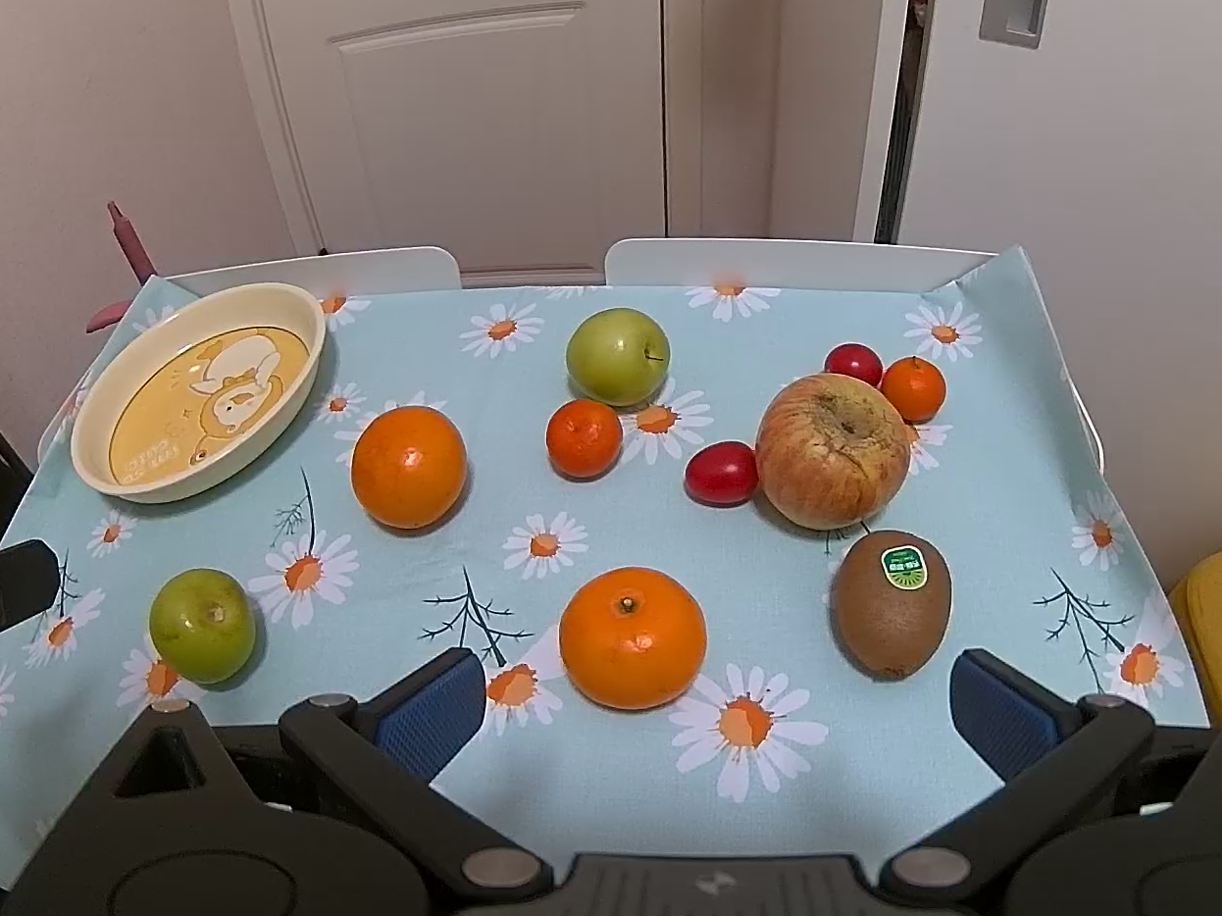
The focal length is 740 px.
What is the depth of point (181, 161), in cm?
93.5
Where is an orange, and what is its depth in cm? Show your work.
Pixel: (631, 637)
Edge pixels: (558, 638), (706, 638)
Apparent size = 706 - 558 = 148 px
Real size: about 5.7 cm
Depth = focal length * real size / apparent size = 740 * 5.7 / 148 = 28.5 cm
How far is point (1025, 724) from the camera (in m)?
0.099
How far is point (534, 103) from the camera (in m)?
1.182
